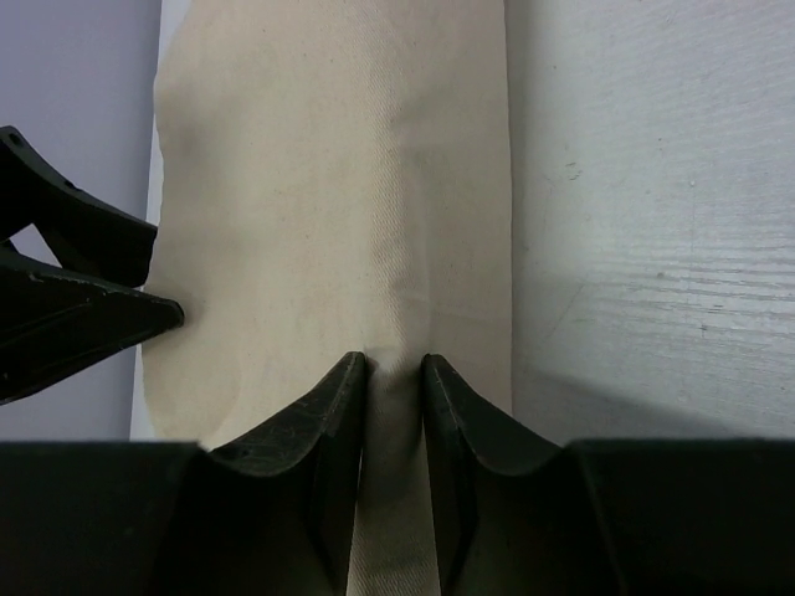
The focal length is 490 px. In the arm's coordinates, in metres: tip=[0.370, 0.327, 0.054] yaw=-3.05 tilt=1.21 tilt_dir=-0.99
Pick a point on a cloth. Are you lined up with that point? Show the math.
Cloth: pixel (394, 373)
Going straight down, the gripper lands at: (475, 356)
Error right in the picture ≈ 0.013 m (measured parallel to the ground, though from here the point appears left of the landing spot)
Error up in the picture ≈ -0.003 m
Picture right, in the arm's axes = (cos(yaw), sin(yaw)) = (cos(-3.05), sin(-3.05)) = (-0.996, -0.091)
Picture up, in the arm's axes = (-sin(yaw), cos(yaw)) = (0.091, -0.996)
Move = error right × picture right + error up × picture up = 0.013 × (-0.996, -0.091) + (-0.003) × (0.091, -0.996) = (-0.013, 0.002) m
New position = tip + move = (0.370, 0.327) + (-0.013, 0.002) = (0.357, 0.329) m
Length of the move = √((-0.013)² + 0.002²) = 0.013 m
Lined up (within 0.02 m)? 0.013 < 0.02, so yes
